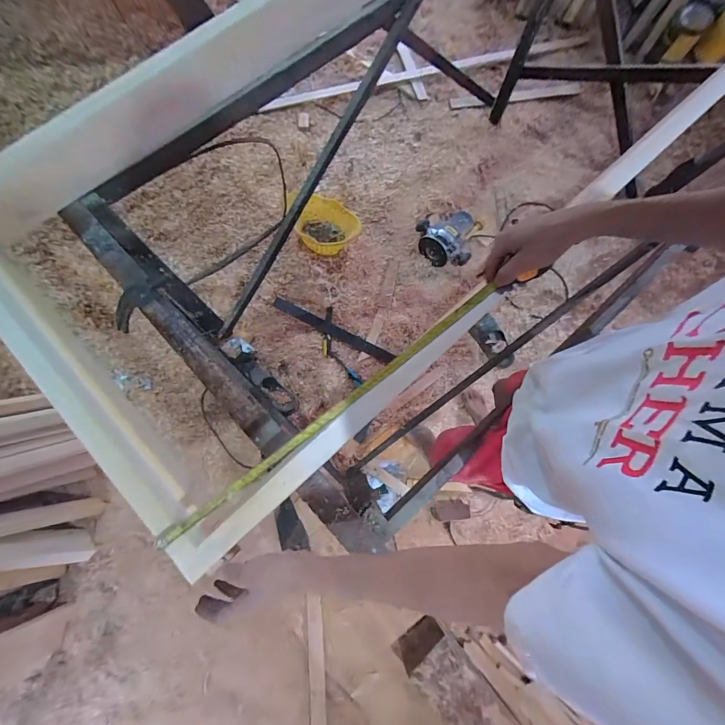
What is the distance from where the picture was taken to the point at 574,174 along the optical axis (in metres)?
1.765

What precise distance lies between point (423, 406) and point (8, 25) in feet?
7.545

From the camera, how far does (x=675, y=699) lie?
0.164 m

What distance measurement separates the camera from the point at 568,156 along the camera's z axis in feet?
5.957

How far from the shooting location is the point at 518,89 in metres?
1.770

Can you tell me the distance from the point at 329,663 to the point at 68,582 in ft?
3.370

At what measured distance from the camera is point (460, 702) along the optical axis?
104.7 centimetres

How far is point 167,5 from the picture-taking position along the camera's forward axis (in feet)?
5.611

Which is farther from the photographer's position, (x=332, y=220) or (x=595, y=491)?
(x=332, y=220)

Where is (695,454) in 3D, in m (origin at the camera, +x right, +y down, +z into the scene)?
(0.195, 0.054, 0.202)

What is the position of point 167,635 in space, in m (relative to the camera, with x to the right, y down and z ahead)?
(-0.710, 0.992, 1.210)

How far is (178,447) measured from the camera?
1.353 m

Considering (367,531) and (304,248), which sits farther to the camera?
(304,248)

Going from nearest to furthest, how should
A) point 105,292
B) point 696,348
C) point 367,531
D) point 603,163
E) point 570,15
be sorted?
point 696,348 < point 367,531 < point 105,292 < point 603,163 < point 570,15

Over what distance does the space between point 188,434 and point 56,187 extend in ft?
3.113

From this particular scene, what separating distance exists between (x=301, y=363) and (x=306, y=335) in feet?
0.416

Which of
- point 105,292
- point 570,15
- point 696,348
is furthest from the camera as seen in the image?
point 570,15

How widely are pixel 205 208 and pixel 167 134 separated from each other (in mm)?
891

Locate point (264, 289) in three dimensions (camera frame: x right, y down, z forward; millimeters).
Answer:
(-435, -320, 1522)

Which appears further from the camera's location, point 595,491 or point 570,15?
point 570,15

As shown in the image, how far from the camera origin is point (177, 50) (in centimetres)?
64.5

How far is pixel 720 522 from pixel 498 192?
6.067 ft

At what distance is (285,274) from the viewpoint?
153.6 centimetres
